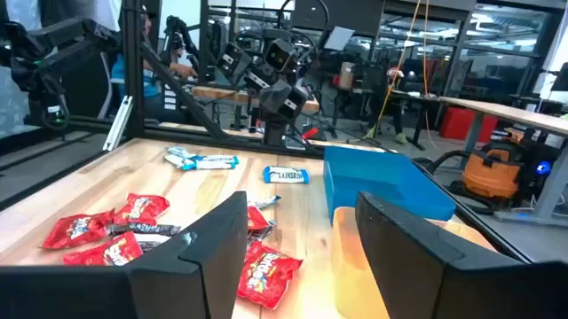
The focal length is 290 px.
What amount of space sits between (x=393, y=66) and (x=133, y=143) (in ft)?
14.285

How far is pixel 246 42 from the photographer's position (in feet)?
1.978

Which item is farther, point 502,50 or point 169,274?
point 502,50

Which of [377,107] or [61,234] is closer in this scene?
[61,234]

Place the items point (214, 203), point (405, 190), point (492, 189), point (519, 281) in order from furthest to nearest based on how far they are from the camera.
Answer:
point (492, 189) > point (405, 190) > point (214, 203) > point (519, 281)

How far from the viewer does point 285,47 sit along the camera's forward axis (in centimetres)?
53.3

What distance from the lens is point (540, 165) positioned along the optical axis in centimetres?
254.2

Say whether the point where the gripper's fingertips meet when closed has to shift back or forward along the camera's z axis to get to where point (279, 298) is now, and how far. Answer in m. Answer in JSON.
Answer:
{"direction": "forward", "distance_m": 0.186}

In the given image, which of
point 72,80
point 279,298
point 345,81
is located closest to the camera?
point 279,298

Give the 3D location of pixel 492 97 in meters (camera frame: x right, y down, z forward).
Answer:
(3.238, -0.920, 4.423)

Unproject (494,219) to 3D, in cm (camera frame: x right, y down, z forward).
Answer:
(178.7, 52.4, 241.0)

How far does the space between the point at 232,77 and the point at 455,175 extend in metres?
3.408

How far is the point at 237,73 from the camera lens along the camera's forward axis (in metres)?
0.510

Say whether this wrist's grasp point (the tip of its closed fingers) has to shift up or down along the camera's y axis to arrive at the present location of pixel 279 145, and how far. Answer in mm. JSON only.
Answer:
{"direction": "up", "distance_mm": 49}

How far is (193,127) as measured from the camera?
0.847 metres

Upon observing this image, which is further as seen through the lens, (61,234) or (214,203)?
(214,203)

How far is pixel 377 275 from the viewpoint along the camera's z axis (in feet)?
0.302

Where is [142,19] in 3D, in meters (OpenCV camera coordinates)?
(-0.328, -0.321, 0.669)

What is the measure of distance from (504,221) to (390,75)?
2320 millimetres

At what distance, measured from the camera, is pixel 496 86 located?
4.380 metres

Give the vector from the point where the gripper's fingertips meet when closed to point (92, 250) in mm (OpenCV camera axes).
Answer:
(-230, 89, 221)

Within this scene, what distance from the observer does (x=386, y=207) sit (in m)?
0.091

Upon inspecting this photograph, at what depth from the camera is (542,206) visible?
2388 millimetres

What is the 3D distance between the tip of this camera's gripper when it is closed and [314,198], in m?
0.441

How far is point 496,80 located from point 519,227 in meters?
2.988

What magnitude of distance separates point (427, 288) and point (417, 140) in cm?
453.8

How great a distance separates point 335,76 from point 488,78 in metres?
2.350
